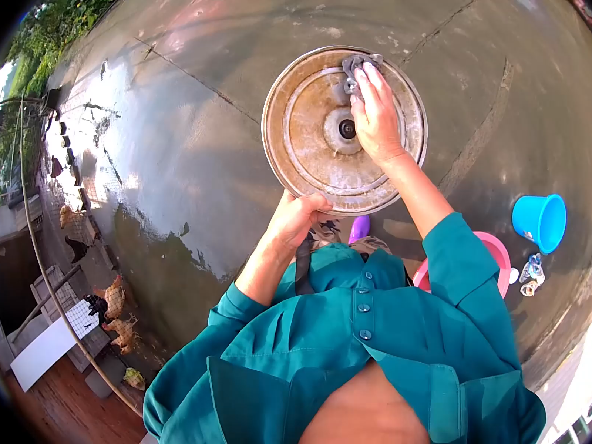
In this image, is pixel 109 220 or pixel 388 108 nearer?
pixel 388 108

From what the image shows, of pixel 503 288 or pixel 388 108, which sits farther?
pixel 503 288

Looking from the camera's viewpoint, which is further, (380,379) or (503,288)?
(503,288)

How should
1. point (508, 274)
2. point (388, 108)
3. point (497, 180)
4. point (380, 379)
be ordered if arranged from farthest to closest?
point (497, 180) → point (508, 274) → point (388, 108) → point (380, 379)

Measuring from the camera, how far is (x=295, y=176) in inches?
12.63

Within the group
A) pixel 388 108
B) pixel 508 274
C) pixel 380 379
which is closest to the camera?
pixel 380 379

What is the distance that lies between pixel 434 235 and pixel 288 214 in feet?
0.658

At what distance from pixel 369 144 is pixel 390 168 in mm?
43

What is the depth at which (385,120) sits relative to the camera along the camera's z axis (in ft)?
0.850

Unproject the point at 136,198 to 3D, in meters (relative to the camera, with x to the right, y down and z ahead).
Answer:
(-1.209, -0.173, 1.404)

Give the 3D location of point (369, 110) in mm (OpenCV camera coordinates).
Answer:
(96, -149, 267)

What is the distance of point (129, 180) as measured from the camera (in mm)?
1400

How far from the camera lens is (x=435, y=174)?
1.027m

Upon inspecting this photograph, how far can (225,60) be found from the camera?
1.130 metres

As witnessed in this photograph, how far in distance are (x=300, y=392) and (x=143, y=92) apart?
2.019 m

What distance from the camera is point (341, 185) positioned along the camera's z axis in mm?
346

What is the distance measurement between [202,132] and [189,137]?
104 mm

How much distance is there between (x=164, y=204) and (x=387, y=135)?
1.511 metres

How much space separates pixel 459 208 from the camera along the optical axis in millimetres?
1042

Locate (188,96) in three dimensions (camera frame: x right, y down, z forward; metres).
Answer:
(-0.723, -0.819, 1.220)

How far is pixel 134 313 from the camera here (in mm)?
1752

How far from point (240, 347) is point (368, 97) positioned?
1.108 feet

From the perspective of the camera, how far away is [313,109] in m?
0.307
